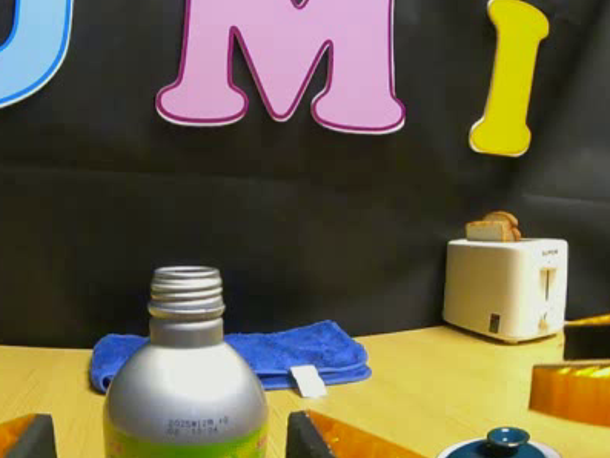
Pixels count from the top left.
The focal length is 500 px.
Distance of the spot at pixel <529, 126> from the lens?
(A) 15.7 cm (B) 34.0 cm (C) 7.3 cm (D) 73.4 cm

(D) 73.4 cm

Tell me how far it is between the spot at pixel <529, 126> and the spot at pixel <320, 354>.
(A) 83.3 cm (B) 132.1 cm (C) 52.5 cm

(C) 52.5 cm

Depth of the spot at pixel <527, 134> from the viewer?
(A) 122.1 cm (B) 26.1 cm (C) 73.0 cm (D) 43.6 cm

(C) 73.0 cm

The spot at pixel <320, 354> or the spot at pixel <501, 117>: which one is farther away from the camera?
(A) the spot at pixel <320, 354> (B) the spot at pixel <501, 117>

(B) the spot at pixel <501, 117>

Pick the farther one: the spot at pixel <500, 226> or the spot at pixel <3, 282>.
(A) the spot at pixel <500, 226> (B) the spot at pixel <3, 282>

(A) the spot at pixel <500, 226>

